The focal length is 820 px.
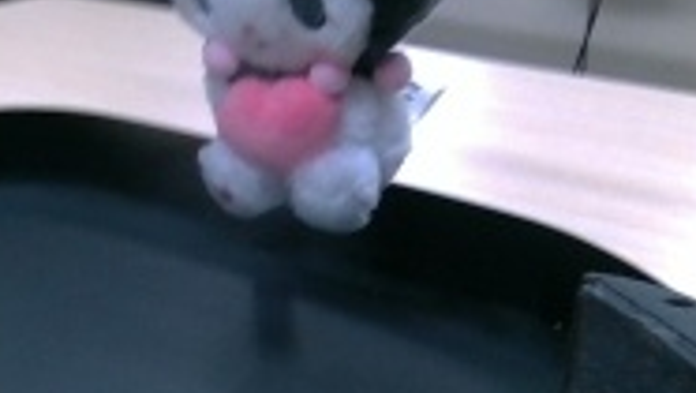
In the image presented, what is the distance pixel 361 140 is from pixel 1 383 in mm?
116

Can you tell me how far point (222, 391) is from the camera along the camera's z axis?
0.693 ft

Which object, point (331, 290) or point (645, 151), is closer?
point (331, 290)

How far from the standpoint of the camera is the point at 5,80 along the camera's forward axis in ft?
1.49

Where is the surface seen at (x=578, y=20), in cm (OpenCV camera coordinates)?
(36.1, -28.1, 144.9)

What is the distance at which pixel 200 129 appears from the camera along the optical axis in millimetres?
406

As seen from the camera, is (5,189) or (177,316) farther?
(5,189)

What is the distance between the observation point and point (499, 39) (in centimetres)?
151.9

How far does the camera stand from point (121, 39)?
550mm

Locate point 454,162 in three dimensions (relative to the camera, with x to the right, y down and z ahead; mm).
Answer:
(46, -14, 389)

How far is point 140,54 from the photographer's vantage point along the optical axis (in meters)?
0.53

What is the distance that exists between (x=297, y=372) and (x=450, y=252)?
67 mm

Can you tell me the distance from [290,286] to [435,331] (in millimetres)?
48

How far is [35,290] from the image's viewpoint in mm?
248

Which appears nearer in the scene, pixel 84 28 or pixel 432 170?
pixel 432 170

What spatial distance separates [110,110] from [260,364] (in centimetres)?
24.5

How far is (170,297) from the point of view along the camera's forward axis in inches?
9.85

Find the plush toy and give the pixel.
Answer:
[297,28]
